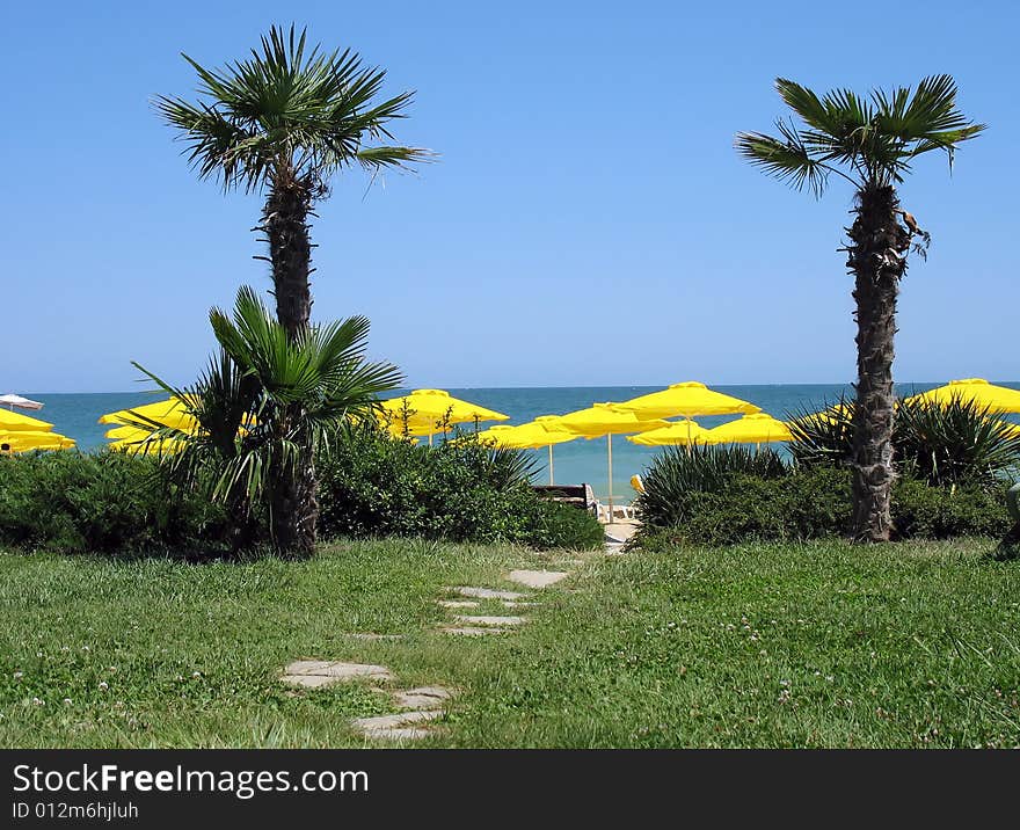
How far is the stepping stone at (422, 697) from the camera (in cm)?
556.6
